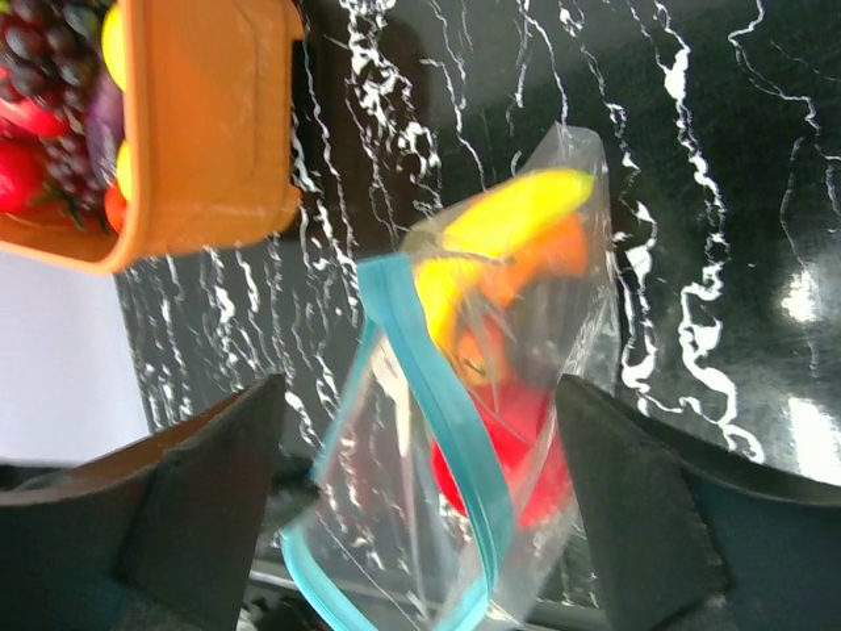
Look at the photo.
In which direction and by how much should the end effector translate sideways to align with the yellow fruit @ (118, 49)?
20.8cm to the left
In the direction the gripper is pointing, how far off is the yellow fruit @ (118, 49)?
28.7cm
